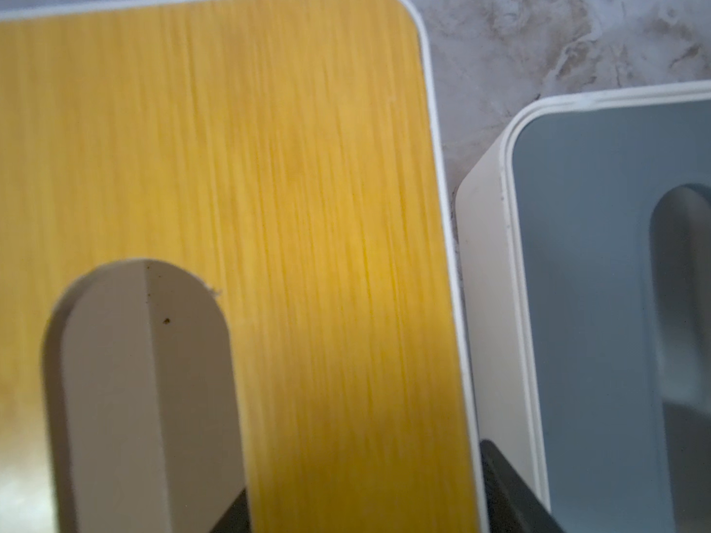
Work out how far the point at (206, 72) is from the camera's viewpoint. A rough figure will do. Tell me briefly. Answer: Its depth is about 7cm.
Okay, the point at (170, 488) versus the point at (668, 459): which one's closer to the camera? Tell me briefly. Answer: Pretty sure it's the point at (668, 459).
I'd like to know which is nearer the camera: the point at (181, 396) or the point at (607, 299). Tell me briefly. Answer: The point at (607, 299).
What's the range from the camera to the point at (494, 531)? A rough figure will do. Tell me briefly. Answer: That's 8cm.
